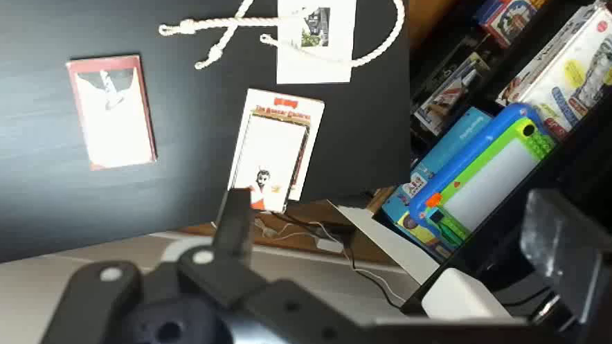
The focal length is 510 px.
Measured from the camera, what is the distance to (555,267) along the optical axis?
145mm

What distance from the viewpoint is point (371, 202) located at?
1232 mm

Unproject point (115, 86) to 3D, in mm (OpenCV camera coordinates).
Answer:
(-305, -138, 801)

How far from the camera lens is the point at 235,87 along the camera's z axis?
846 mm

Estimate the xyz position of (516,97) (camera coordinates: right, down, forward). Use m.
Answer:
(0.444, -0.159, 1.084)

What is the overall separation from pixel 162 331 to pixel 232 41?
0.75 metres

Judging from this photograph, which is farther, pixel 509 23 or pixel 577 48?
pixel 509 23

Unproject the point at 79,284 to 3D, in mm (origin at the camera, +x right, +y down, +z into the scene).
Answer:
(-46, 23, 104)

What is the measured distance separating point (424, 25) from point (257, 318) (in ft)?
4.63

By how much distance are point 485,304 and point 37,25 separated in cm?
84.4

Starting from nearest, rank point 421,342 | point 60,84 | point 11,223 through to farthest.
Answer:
point 421,342, point 60,84, point 11,223

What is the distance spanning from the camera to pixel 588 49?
40.94 inches

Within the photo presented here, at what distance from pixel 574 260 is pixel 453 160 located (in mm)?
984

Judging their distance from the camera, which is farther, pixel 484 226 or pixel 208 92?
pixel 484 226

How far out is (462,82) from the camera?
1272 mm

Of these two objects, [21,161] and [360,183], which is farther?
[360,183]

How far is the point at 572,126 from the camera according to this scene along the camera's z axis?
1.10 meters

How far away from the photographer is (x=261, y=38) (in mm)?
820

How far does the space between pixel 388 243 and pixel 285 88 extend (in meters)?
0.53

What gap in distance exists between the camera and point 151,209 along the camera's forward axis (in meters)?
0.91

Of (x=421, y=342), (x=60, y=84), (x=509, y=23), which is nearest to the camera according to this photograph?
(x=421, y=342)

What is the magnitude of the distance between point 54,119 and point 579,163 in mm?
952

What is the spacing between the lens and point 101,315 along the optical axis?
9.4cm
